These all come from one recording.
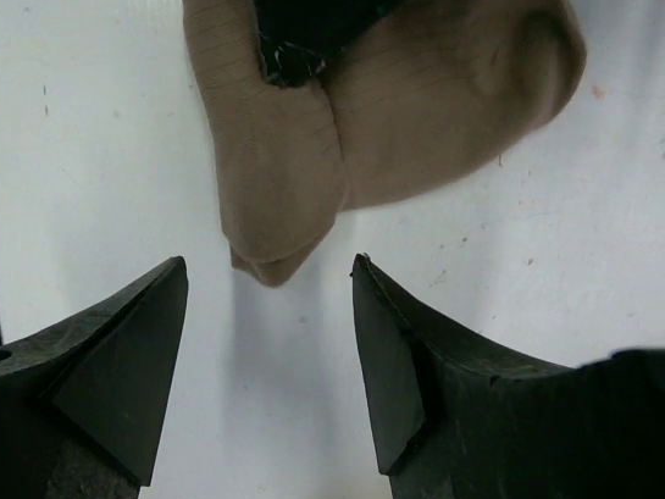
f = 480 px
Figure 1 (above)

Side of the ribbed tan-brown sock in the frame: right.
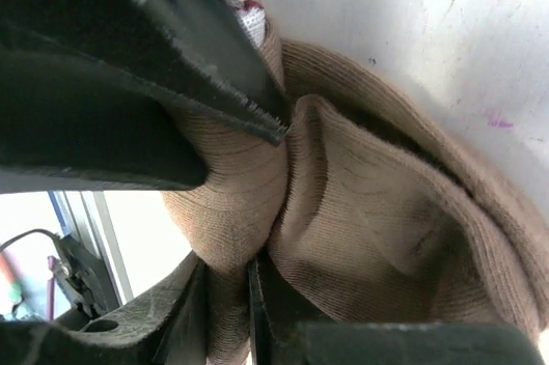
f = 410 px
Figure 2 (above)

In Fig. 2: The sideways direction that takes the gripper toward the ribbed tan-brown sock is right.
